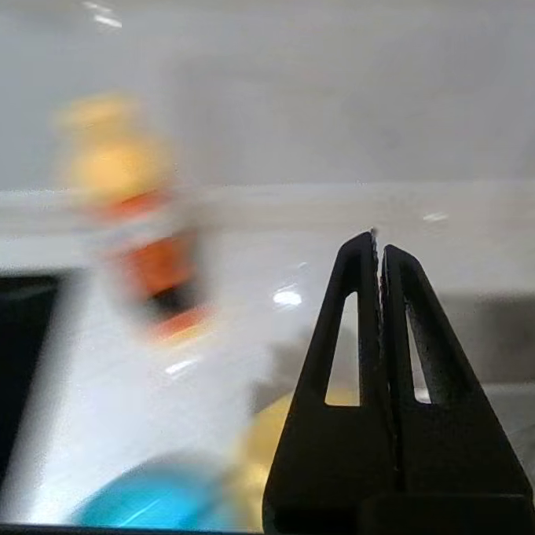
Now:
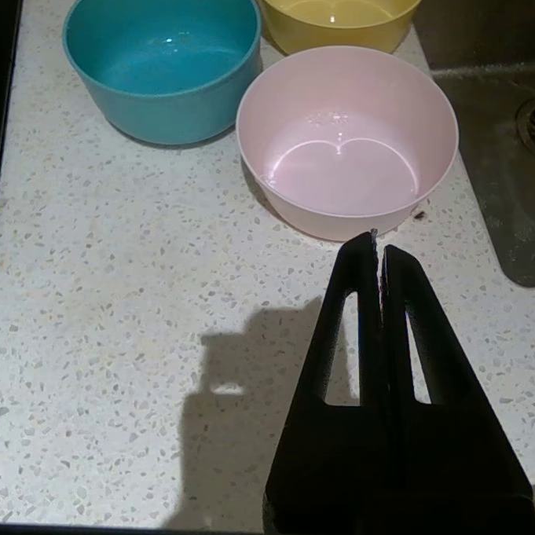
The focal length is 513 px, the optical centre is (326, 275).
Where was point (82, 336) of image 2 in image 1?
out of view
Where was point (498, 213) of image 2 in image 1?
out of view
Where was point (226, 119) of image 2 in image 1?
out of view
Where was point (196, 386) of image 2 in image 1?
out of view
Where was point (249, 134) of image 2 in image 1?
out of view
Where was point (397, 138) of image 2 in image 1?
out of view
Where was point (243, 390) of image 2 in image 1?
out of view
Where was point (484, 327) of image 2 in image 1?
out of view
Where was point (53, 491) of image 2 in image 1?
out of view
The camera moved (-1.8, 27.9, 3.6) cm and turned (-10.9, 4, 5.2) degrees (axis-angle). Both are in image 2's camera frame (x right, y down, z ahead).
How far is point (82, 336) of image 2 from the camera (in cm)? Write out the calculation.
Match in image 1: out of view, so can't triangulate
Depth: about 26.5 cm
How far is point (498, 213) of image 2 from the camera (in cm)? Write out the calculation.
Match in image 1: out of view, so can't triangulate
Depth: about 32.0 cm
